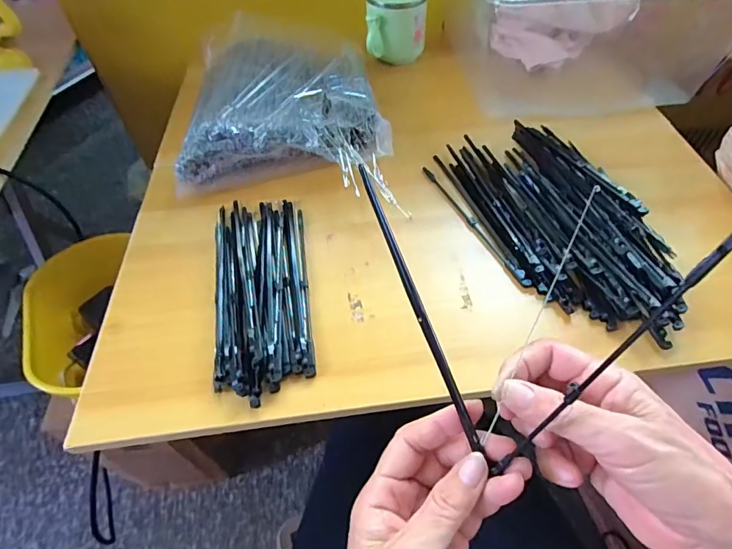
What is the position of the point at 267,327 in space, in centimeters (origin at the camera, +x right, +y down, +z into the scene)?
(-7.5, 4.1, 34.5)

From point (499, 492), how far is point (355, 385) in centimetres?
13.3

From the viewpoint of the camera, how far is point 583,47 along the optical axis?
589 millimetres

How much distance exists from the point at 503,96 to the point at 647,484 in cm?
46.6

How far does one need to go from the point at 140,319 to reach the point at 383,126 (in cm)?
28.1

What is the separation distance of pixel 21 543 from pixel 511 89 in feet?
3.312

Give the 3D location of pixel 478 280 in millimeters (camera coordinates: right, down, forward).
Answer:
(97, 5, 373)

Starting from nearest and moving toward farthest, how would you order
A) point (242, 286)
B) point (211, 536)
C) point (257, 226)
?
point (242, 286) → point (257, 226) → point (211, 536)

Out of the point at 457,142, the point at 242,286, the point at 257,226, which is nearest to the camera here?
the point at 242,286

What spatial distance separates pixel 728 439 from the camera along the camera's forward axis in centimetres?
40.4

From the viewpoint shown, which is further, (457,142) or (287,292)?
(457,142)

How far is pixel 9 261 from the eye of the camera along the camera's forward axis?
103.9 centimetres

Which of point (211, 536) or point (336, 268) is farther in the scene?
point (211, 536)

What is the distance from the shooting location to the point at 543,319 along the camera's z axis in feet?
1.154

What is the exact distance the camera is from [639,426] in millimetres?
202

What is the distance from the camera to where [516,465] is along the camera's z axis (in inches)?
8.92

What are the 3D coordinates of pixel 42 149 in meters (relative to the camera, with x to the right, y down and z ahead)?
(-0.938, -0.364, 1.355)

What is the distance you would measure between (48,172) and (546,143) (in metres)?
1.453

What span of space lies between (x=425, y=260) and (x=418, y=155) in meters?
0.143

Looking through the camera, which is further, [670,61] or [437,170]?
[670,61]

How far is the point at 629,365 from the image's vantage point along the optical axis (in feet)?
1.067

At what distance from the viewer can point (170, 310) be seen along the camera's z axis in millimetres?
370

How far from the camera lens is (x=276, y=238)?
1.348 feet
